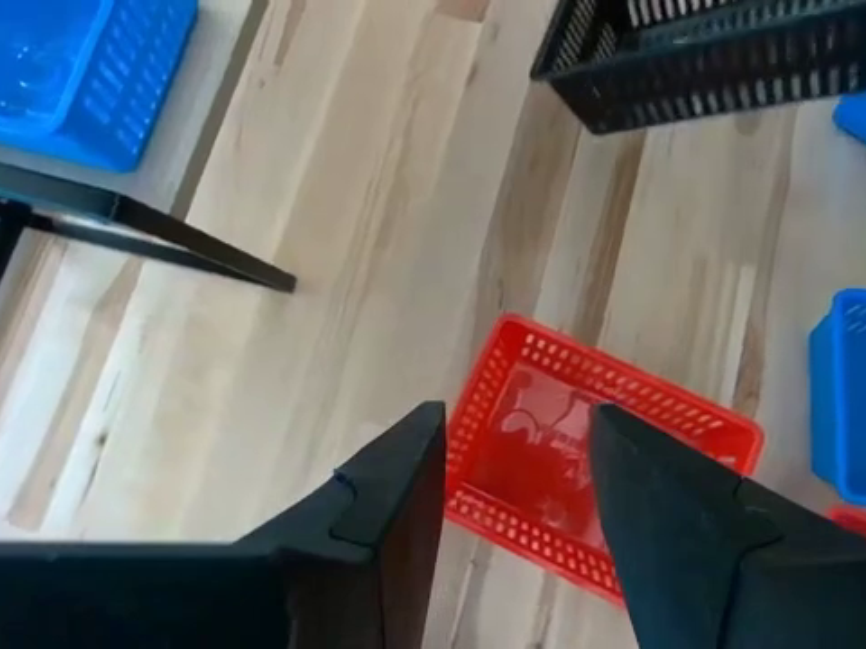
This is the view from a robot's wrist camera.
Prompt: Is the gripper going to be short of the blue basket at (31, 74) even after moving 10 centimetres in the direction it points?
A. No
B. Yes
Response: B

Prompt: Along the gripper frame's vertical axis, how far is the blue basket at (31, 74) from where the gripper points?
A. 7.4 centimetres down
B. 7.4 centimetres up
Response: B

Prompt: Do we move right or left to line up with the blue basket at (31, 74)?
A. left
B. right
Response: A

